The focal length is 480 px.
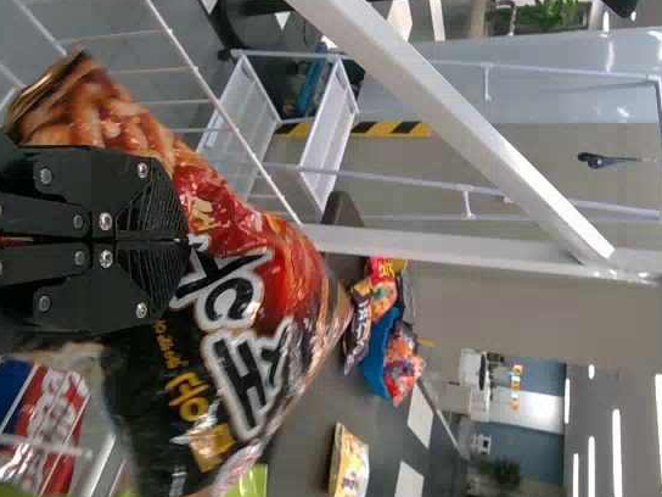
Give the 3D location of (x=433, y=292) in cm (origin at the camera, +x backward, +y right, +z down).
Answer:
(-177.2, 38.2, 16.5)

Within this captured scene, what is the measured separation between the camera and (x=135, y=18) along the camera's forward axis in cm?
153.1

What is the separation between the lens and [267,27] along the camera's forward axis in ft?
7.081

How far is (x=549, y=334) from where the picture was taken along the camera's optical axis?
182.2cm

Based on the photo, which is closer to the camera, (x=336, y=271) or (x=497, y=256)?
(x=497, y=256)

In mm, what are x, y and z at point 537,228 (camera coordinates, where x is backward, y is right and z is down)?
(-1568, 687, -67)

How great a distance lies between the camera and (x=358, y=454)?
51.59 inches

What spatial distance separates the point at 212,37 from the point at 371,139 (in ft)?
2.464

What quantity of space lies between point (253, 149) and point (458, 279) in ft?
3.415

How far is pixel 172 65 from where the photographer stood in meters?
1.692

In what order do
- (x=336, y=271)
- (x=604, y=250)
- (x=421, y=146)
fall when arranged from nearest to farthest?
(x=604, y=250), (x=336, y=271), (x=421, y=146)

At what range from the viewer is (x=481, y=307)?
1772 millimetres

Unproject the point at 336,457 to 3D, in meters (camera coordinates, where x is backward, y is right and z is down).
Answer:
(-1.227, 0.015, 0.531)

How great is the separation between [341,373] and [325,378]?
11.9 centimetres

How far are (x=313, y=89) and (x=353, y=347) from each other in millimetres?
1505

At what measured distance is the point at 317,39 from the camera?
2.632 metres

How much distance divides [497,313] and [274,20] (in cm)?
164.5

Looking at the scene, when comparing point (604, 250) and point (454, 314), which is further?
point (454, 314)

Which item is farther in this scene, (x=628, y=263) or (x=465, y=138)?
(x=628, y=263)

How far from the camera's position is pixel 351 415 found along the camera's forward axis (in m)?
1.384

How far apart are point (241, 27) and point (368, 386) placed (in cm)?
150.3

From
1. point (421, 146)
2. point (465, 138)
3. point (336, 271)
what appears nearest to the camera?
point (465, 138)

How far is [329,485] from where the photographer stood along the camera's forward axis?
121.1 centimetres
